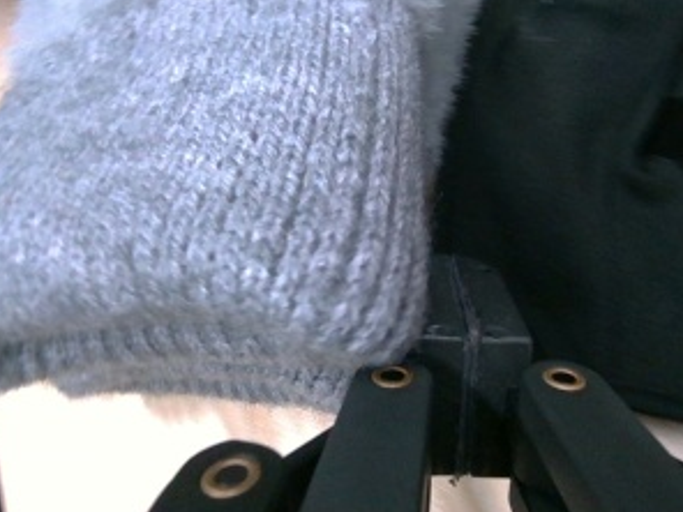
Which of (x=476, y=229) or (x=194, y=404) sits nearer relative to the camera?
(x=476, y=229)

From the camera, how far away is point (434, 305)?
8.3 centimetres

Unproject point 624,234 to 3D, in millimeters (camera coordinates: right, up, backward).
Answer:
(62, 5, -104)

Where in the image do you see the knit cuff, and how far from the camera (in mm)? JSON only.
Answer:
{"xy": [211, 199], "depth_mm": 86}

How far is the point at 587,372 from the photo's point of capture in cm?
6.8

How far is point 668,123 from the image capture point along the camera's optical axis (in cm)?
11.2

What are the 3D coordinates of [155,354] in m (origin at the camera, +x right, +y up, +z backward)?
(-0.031, -0.017, -0.088)

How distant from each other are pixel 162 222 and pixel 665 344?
0.10 meters

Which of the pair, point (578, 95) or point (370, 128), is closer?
point (370, 128)

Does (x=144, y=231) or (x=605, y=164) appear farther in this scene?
(x=605, y=164)

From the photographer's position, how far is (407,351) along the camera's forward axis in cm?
7.6

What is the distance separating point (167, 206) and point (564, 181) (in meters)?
0.08

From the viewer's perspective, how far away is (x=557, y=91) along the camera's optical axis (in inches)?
4.48

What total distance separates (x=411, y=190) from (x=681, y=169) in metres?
0.07

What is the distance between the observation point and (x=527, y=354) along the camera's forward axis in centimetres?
7.3

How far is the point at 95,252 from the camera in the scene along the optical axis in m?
0.09

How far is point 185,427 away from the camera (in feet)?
0.43
